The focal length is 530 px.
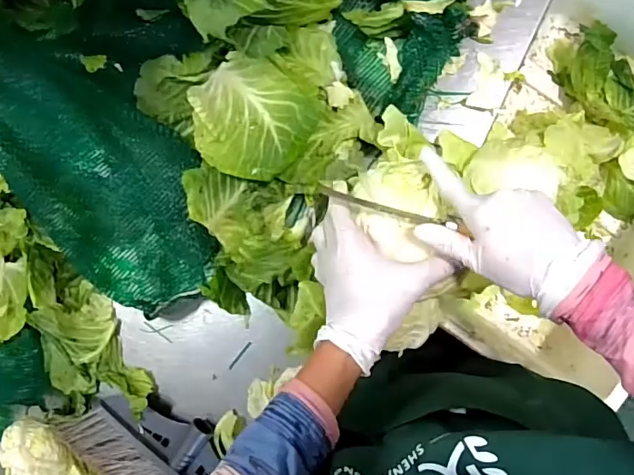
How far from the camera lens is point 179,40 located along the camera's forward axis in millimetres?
614

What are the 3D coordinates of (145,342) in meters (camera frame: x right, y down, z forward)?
(-0.216, 0.130, 0.625)

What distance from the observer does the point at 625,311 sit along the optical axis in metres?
0.317

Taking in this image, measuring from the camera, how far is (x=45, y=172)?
520mm

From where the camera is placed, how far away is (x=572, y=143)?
857 millimetres

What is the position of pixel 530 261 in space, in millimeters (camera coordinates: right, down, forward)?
(154, 18, 360)

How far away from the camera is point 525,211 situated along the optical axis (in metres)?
0.366

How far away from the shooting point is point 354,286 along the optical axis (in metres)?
0.404

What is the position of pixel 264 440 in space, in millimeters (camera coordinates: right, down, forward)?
(-40, 145, 360)

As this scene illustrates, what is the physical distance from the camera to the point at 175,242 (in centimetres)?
56.8

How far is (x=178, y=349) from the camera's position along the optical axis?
0.614 meters

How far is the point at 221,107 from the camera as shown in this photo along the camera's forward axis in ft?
1.828
